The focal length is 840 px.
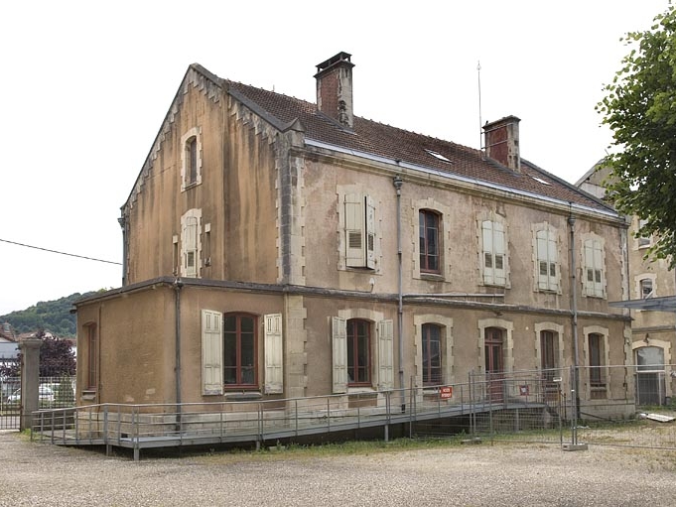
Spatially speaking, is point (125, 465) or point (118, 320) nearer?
point (125, 465)

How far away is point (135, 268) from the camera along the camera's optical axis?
23.5 m

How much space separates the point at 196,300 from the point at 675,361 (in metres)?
22.7

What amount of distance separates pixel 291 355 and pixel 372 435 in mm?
2866

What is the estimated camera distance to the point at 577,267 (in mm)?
24793

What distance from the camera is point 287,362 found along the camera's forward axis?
691 inches

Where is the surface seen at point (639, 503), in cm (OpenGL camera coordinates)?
(329, -273, -918)

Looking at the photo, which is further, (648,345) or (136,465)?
(648,345)

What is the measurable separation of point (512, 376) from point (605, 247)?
636cm

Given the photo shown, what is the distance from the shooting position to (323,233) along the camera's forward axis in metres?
18.6

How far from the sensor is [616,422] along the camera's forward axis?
23.8 metres

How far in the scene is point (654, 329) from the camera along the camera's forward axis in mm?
33337

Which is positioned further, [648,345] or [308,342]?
[648,345]

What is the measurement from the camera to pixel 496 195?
2262 centimetres

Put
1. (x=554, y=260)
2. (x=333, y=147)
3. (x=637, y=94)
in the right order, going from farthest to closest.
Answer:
1. (x=554, y=260)
2. (x=333, y=147)
3. (x=637, y=94)

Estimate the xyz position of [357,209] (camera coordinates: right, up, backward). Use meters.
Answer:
(0.45, 1.00, -19.17)

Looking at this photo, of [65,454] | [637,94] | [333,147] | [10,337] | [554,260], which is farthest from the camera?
[10,337]

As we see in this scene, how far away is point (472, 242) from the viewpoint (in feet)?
71.6

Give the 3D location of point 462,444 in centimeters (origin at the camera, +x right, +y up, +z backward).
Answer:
(250, -385, -1692)

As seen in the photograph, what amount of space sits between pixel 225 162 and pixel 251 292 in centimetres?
415

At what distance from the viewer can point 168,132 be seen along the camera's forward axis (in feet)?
73.5

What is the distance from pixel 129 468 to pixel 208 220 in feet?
27.1

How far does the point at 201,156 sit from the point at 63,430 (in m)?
7.23
